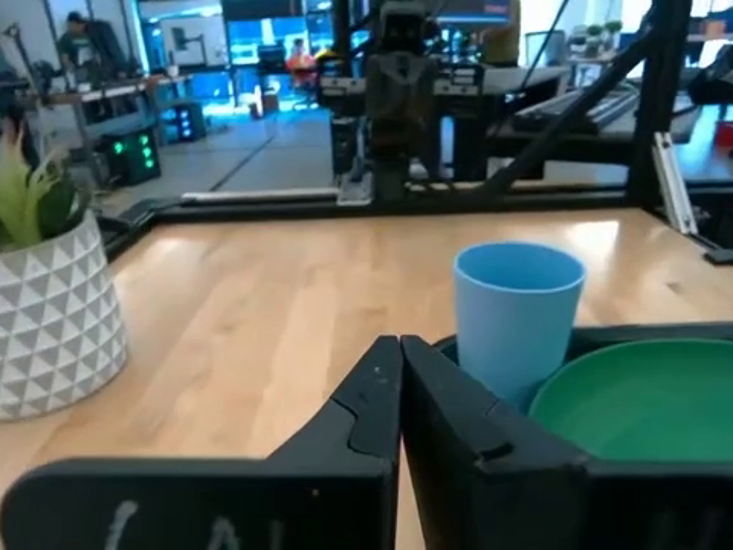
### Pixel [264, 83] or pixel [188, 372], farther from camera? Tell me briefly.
Pixel [264, 83], I'd say.

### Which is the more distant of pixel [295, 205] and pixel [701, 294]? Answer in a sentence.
That's pixel [295, 205].

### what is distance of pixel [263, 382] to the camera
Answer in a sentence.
I'd estimate 37.7 cm.

